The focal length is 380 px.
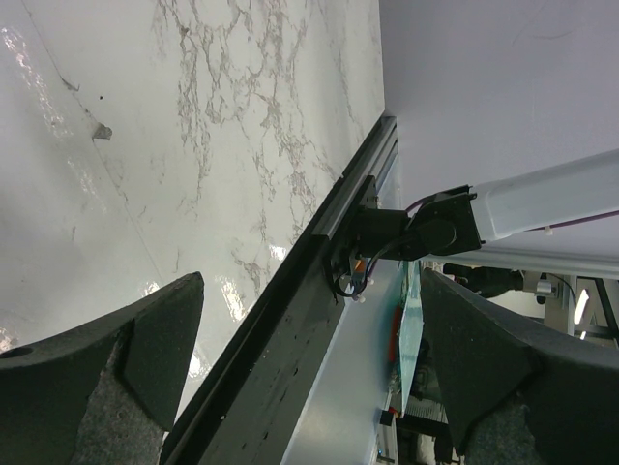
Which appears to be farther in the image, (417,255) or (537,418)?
(417,255)

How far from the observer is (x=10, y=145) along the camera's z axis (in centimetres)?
12.5

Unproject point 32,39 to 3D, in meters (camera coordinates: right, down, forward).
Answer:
(-0.097, -0.067, 0.129)

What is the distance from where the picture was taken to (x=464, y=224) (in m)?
0.41

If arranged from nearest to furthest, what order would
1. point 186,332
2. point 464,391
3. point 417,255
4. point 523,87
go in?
point 464,391, point 186,332, point 417,255, point 523,87

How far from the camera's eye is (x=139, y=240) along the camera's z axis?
0.18 meters

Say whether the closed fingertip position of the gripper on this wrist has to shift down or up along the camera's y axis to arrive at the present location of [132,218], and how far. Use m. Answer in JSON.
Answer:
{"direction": "up", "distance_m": 0.026}

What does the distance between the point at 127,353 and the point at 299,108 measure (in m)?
0.28

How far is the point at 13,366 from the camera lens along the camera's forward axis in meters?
0.06

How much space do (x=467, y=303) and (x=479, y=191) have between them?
0.33 meters

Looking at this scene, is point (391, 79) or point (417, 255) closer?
point (417, 255)

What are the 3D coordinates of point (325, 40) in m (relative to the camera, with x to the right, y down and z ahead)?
(0.010, -0.189, 0.368)

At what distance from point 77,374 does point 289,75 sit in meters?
0.28

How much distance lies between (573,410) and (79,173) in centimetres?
16.9

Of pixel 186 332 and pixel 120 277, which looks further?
pixel 120 277

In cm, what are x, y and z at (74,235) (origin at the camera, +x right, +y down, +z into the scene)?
(-9.5, 0.1, 14.9)

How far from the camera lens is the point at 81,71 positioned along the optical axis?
14.6 centimetres

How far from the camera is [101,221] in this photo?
15.9 centimetres

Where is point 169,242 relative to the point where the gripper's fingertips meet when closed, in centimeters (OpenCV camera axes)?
(-7.4, -1.4, 4.8)

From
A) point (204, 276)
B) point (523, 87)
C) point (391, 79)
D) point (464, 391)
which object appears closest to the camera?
point (464, 391)

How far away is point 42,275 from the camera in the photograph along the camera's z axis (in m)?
0.14

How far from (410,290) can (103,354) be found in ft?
2.66

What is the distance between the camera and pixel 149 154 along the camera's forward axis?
0.18 meters

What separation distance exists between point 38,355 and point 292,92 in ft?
0.92

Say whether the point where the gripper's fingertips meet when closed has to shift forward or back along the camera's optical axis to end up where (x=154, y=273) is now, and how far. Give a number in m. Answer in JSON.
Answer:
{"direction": "forward", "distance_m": 0.039}

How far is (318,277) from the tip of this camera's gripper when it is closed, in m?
0.24

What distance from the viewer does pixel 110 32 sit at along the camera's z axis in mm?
156
